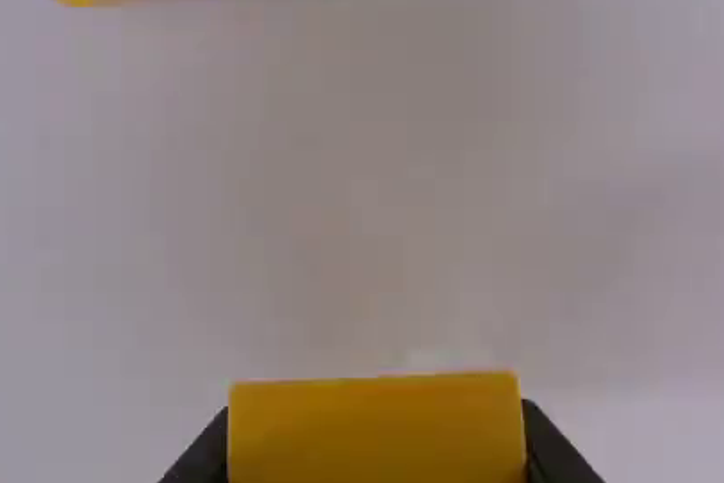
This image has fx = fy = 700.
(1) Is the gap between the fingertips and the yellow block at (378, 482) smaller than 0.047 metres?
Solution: Yes.
